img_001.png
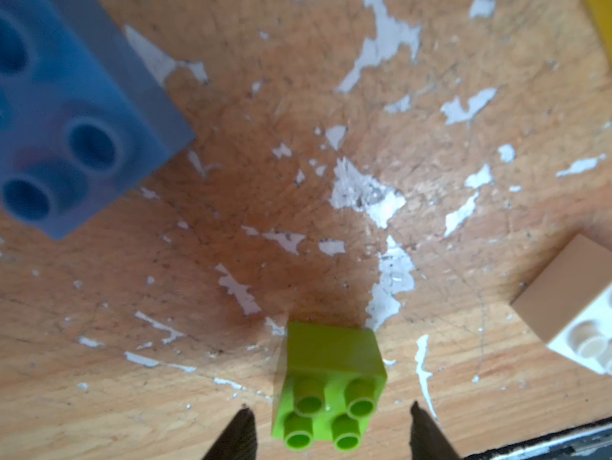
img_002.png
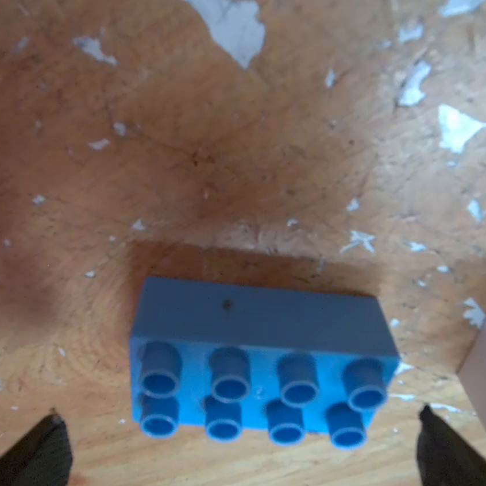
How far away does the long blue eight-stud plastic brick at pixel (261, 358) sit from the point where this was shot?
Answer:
Approximately 91 mm
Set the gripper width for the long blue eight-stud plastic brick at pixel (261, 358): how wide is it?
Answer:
Approximately 36 mm
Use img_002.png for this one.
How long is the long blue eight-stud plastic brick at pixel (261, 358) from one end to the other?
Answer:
Approximately 63 mm
